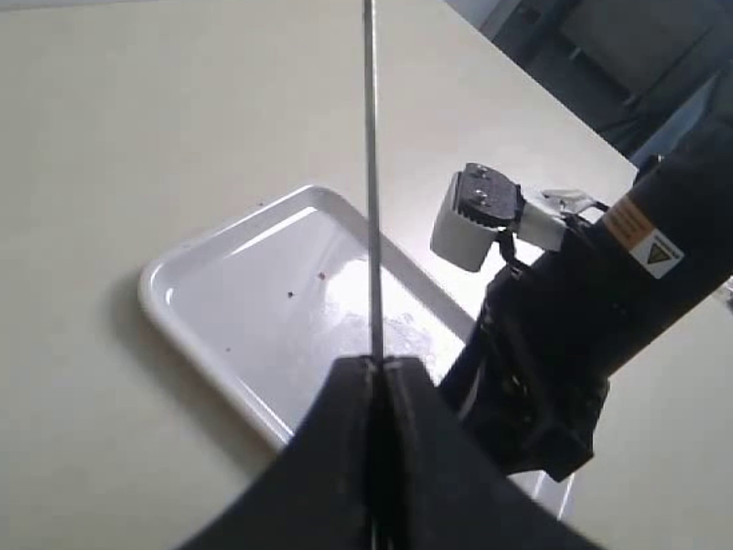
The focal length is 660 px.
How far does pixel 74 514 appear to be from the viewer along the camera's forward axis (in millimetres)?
258

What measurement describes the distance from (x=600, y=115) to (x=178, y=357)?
328.0cm

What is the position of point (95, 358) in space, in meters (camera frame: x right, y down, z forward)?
(-0.122, 0.037, 0.302)

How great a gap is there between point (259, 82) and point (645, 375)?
1.328 feet

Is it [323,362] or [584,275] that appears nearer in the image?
[584,275]

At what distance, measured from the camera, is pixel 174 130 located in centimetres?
43.2

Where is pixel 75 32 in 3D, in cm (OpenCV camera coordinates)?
(-19.7, -16.4, 44.0)

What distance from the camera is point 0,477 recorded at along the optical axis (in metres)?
0.253

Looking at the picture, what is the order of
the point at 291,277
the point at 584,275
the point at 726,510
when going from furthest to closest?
the point at 726,510, the point at 291,277, the point at 584,275

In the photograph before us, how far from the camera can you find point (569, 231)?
286 millimetres

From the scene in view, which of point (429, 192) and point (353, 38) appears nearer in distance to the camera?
point (429, 192)

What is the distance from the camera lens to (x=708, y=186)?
23.9 cm

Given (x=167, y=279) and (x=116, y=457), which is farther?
(x=167, y=279)

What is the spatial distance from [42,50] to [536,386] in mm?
359

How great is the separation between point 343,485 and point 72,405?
0.788 ft

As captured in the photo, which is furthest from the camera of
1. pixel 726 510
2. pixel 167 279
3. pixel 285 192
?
pixel 726 510

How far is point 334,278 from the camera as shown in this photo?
422 millimetres

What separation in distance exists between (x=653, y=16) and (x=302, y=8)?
278.2cm

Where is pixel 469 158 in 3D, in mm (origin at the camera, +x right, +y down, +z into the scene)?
(103, -117, 653)

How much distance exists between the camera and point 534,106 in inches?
33.96

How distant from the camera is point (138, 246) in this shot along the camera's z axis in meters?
0.354

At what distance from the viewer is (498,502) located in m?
0.073

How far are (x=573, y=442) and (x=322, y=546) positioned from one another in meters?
0.225
